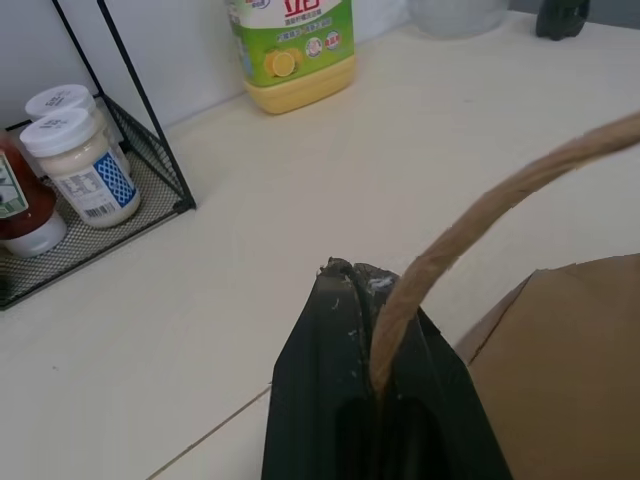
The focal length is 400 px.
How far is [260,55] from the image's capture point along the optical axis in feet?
1.40

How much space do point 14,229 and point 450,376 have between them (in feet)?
1.31

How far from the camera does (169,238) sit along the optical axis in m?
0.36

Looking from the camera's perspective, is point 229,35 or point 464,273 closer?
point 464,273

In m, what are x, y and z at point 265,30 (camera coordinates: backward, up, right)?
(-0.410, 0.222, -0.057)

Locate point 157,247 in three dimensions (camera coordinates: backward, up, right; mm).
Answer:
(-350, -5, -144)

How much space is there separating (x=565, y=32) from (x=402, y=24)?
24.5 cm

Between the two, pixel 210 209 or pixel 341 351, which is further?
pixel 210 209

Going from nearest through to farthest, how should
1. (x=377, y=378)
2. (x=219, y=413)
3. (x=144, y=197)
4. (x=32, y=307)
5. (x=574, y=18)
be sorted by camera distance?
(x=377, y=378), (x=219, y=413), (x=32, y=307), (x=144, y=197), (x=574, y=18)

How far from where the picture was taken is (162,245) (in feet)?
1.15

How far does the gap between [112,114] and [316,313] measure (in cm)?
48.1

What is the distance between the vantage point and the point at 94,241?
0.36m

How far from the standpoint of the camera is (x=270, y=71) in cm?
44.0

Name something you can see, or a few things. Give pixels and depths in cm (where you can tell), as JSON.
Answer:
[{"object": "paper cord handle", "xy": [479, 224]}, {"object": "yellow detergent jug", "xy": [295, 51], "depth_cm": 43.8}]

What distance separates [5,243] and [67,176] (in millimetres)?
92

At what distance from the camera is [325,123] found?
1.507ft

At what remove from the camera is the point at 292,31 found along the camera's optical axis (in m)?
0.42

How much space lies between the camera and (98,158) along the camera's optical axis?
1.092 ft
